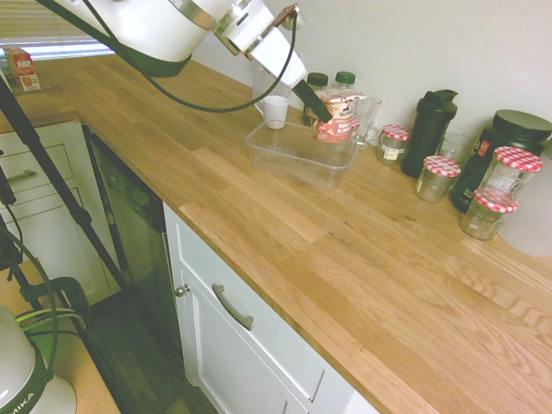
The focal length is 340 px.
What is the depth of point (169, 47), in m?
0.422
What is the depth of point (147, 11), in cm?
39.9
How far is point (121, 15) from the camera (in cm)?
39.8
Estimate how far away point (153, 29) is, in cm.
40.6
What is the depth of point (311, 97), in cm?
54.8
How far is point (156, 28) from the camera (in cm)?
40.5
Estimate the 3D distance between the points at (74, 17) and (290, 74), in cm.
25.9
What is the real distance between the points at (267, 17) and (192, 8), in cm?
10.3
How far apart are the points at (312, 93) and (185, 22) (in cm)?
22.2
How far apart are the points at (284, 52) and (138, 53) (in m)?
0.187
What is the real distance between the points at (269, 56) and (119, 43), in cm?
18.7
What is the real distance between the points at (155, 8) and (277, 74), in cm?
16.8
